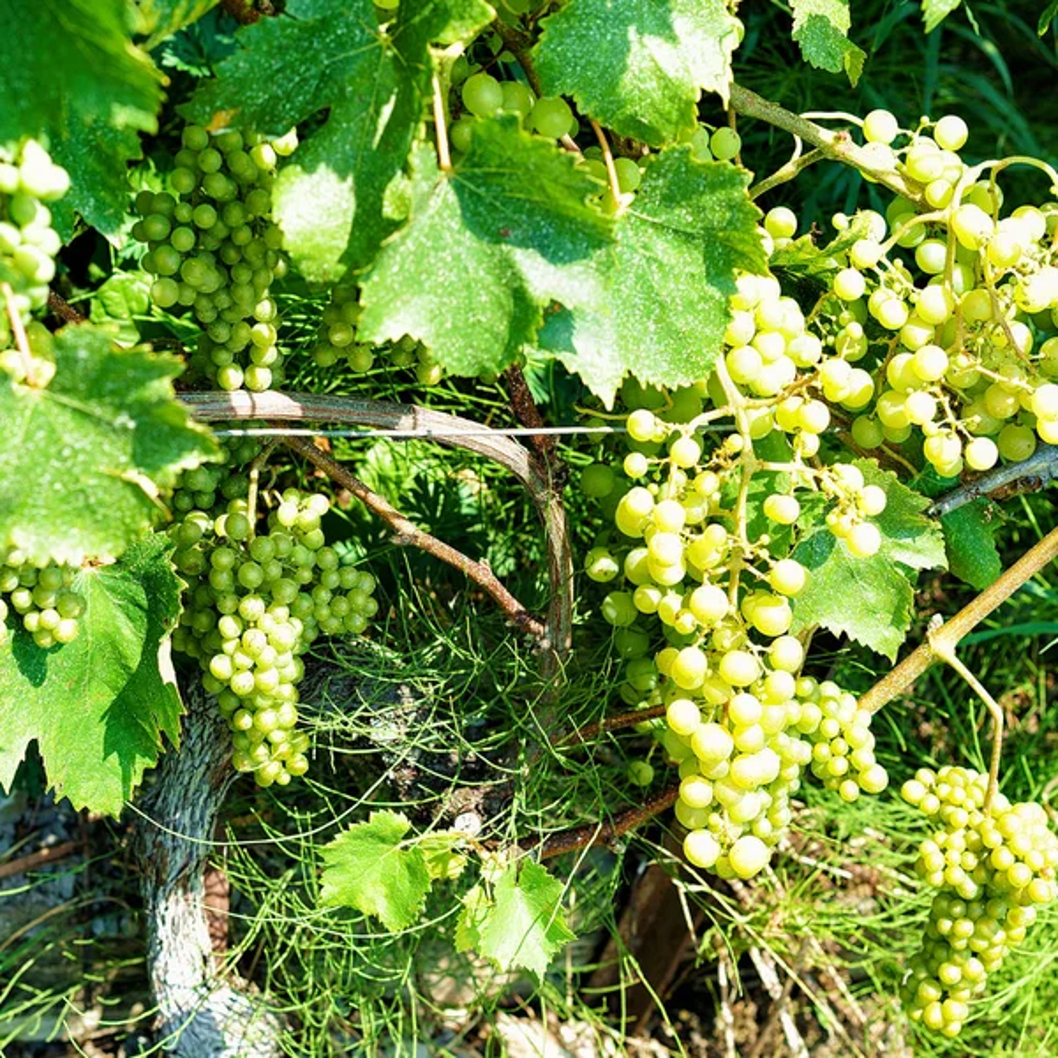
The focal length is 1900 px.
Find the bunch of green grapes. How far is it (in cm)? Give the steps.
Position in the image: (736, 582)
Opposite edges: (741, 281), (741, 873)
Size in the image = 873 - 281 = 592 px
Actual size ≈ 23.7 cm
Distance = focal length * actual size / size in the image = 1900 * 23.7 / 592 = 76.1 cm
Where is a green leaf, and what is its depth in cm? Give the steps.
Position in the image: (662, 279)
Opposite edges: (591, 388), (734, 166)
Size in the image = sqrt((734 - 591)^2 + (388 - 166)^2) = 264 px
Actual size ≈ 10.1 cm
Distance = focal length * actual size / size in the image = 1900 * 10.1 / 264 = 72.7 cm
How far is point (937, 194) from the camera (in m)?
0.772
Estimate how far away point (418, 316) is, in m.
0.679
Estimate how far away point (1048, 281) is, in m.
0.738
